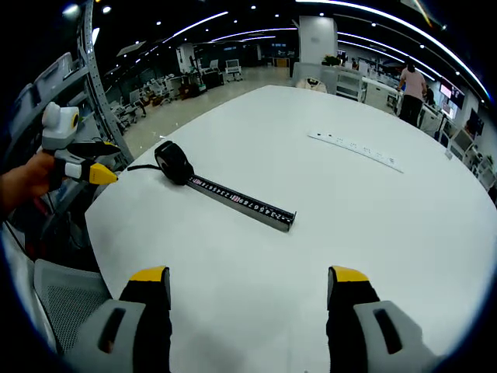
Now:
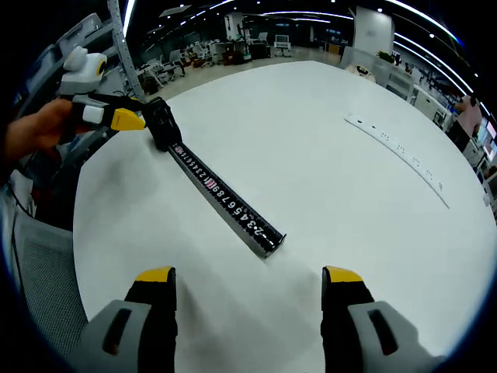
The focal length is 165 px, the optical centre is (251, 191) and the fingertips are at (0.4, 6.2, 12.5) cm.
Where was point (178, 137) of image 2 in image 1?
[191, 173]
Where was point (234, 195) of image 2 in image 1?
[255, 201]
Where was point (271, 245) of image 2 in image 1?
[288, 221]
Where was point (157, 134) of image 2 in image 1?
[172, 173]
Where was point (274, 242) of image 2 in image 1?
[290, 219]
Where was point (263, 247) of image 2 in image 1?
[284, 222]
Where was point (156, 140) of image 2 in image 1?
[171, 178]
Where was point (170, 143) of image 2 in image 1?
[187, 178]
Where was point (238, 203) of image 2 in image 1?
[260, 205]
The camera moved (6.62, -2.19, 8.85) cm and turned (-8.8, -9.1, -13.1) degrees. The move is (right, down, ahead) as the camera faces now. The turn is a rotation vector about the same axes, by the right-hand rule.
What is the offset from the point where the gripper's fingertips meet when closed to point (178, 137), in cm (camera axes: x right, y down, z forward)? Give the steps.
Match in image 1: (191, 173)
Lens distortion: too large to triangulate
Depth by eye ≈ 24.1 cm
Right of the camera ≈ -12.0 cm
Down from the camera ≈ -8.8 cm
From the fingertips = (right, down, depth) − fingertips = (-12.0, -8.8, 24.1) − (0.4, 6.2, 12.5) = (-12.4, -15.0, 11.6) cm
Between the fingers? no
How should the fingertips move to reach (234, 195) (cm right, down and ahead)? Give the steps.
Match in image 1: (255, 201)
Lens distortion: small
With the camera's turn undone = (255, 201) rotated by (8.8, 9.1, 13.1) degrees = (282, 179)
Disparity in x = 282 − 234 = 48 px
Pixels from centre = 282 − 251 = 31 px
Depth = (focal length × move right − pixels from centre × move ahead) ÷ disparity = (165 × 6.62 − 31 × 8.85) ÷ 48 = (1092.3 − 274.35) ÷ 48 = 817.95 ÷ 48 = 17.0 cm
Right of the camera = (x − centre x) × depth ÷ focal length = (234 − 251) × 17.0 ÷ 165 = -1.8 cm
Down from the camera = (y − centre y) × depth ÷ focal length = (195 − 191) × 17.0 ÷ 165 = 0.4 cm
From the fingertips = (right, down, depth) − fingertips = (-1.8, 0.4, 17.0) − (0.4, 6.2, 12.5) = (-2.2, -5.8, 4.5) cm
Between the fingers? no
